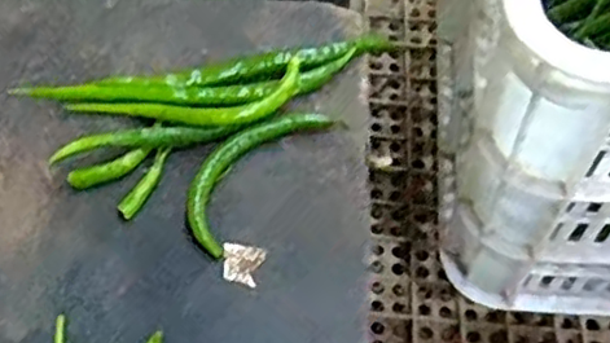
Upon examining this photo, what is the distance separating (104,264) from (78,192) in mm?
59

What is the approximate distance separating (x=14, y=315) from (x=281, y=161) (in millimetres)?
211

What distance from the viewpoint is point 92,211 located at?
1.773 ft

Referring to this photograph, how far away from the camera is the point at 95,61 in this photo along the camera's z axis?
59.5 cm

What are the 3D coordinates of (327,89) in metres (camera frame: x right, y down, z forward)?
(0.015, -0.060, 0.584)

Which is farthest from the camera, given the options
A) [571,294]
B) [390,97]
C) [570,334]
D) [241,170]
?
[390,97]

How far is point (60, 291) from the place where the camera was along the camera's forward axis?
1.668 feet

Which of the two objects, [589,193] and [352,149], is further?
[352,149]

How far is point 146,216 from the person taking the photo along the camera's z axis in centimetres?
53.9

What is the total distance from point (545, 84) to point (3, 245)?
35.9cm

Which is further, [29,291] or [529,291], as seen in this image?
[529,291]

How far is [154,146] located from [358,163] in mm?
147

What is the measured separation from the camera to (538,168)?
0.475m

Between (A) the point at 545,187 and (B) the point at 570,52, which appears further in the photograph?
(A) the point at 545,187

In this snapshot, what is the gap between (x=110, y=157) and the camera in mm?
544

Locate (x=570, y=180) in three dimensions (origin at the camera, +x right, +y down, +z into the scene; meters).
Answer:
(0.155, 0.006, 0.474)

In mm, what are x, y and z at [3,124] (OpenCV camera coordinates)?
(-221, -34, 560)

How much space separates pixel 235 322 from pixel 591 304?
0.305m

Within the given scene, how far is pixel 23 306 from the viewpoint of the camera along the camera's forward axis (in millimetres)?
501

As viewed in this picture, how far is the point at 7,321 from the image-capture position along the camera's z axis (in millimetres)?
496

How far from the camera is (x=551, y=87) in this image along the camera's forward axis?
39.5 cm

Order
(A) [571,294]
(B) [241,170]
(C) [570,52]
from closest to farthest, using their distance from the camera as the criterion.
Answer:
(C) [570,52]
(B) [241,170]
(A) [571,294]

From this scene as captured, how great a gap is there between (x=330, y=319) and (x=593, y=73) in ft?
0.757
